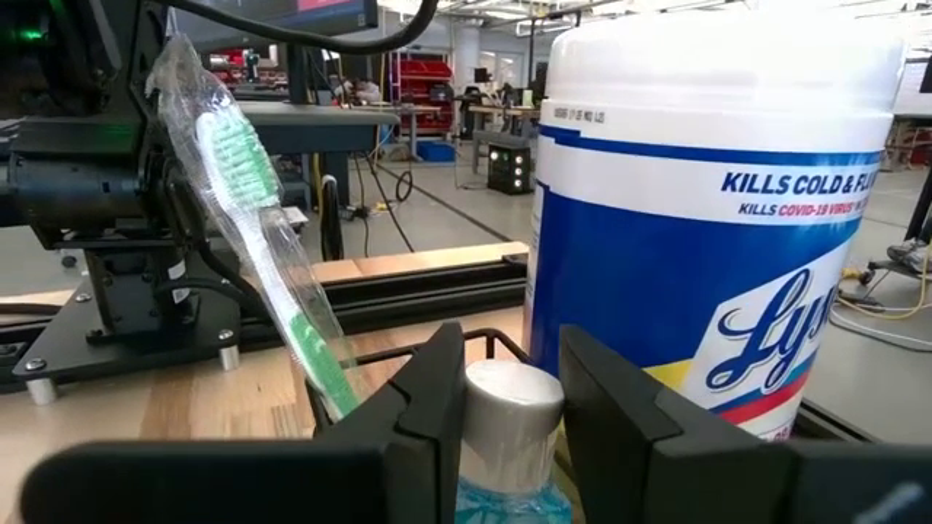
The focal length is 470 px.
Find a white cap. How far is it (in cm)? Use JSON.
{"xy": [513, 392], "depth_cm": 9.3}
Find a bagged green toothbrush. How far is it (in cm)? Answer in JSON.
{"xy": [214, 140], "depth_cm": 11.1}
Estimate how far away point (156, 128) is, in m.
0.291
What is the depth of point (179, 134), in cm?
11.2
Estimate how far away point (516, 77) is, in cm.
560.3
